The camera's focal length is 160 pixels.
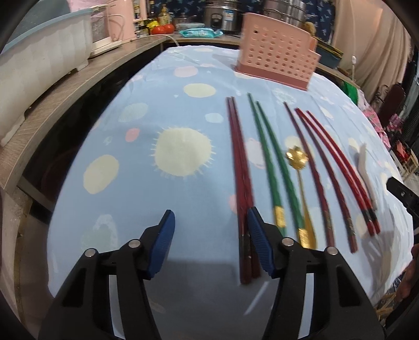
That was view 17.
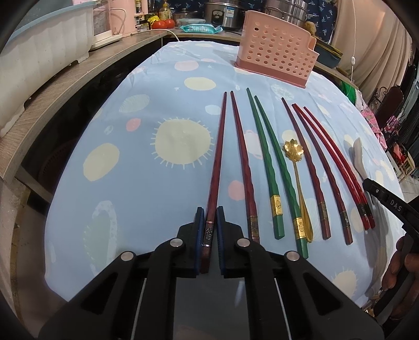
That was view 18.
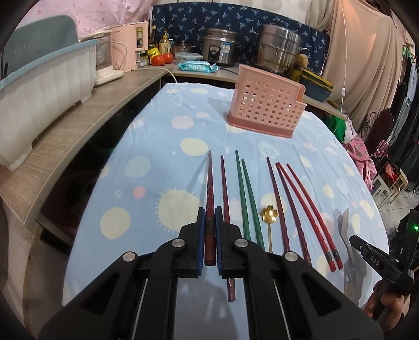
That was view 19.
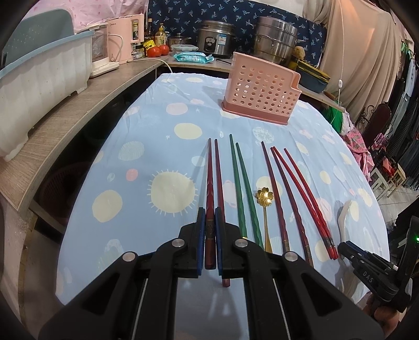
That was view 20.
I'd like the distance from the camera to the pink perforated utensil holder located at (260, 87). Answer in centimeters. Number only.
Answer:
31.8
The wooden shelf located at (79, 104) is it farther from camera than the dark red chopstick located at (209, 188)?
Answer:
yep
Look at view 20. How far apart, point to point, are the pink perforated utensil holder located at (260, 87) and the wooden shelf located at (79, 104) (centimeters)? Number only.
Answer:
42.8
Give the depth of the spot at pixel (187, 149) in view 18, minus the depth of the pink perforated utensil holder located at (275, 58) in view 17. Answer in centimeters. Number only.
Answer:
-9.7
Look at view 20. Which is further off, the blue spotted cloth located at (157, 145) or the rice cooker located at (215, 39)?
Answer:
rice cooker
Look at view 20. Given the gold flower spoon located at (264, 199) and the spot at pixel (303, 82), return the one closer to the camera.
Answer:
gold flower spoon located at (264, 199)
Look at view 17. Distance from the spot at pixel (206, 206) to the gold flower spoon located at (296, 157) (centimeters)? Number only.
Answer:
11.4
